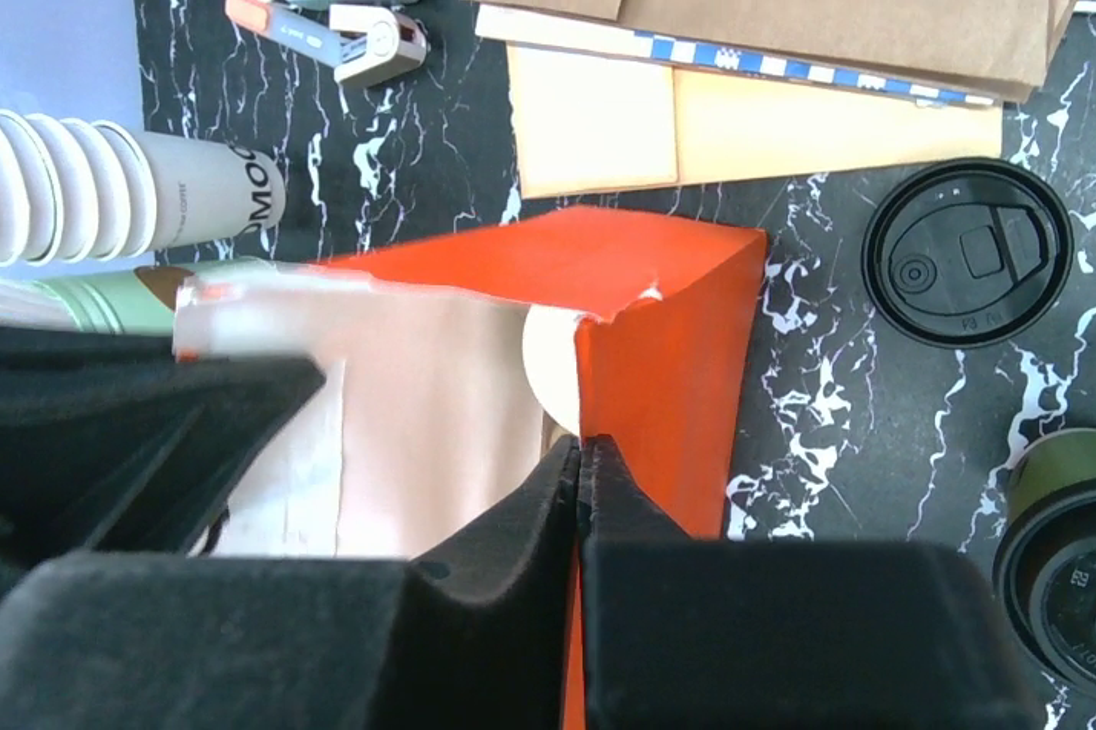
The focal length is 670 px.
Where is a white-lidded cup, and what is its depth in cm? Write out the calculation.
Pixel: (28, 146)
Opposite edges: (18, 114), (49, 260)
Size in the image = sqrt((49 - 18)^2 + (260 - 114)^2) = 149 px
Real size: about 8.1 cm
Depth = focal length * real size / size in the image = 670 * 8.1 / 149 = 36.4 cm
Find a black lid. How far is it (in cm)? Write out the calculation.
Pixel: (968, 258)
Opposite edges: (968, 160), (968, 345)
Size in the image = 345 - 160 = 185 px
Real size: about 8.5 cm
Depth = focal length * real size / size in the image = 670 * 8.5 / 185 = 30.8 cm
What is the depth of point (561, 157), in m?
0.41
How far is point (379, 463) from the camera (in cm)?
19.0
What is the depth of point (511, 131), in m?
0.42
